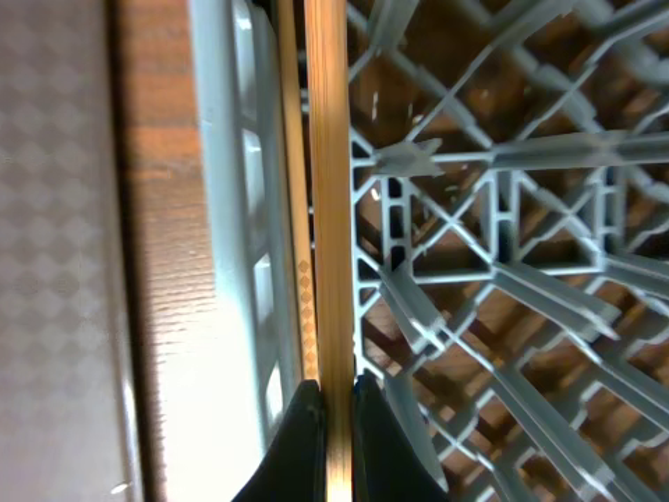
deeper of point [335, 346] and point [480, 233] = point [480, 233]
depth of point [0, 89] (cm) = 20.6
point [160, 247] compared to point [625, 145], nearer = point [625, 145]
